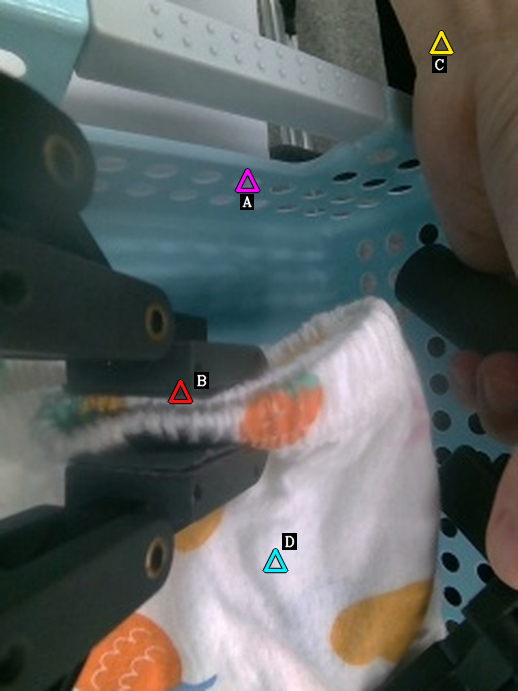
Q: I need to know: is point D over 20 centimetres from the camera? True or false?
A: False.
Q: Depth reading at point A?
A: Depth: 15.7 centimetres.
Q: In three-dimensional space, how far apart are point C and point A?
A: 6.5 centimetres
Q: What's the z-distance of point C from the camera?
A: Roughly 12.1 centimetres.
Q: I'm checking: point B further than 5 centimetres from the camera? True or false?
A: True.
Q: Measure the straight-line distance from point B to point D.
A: About 6.2 centimetres.
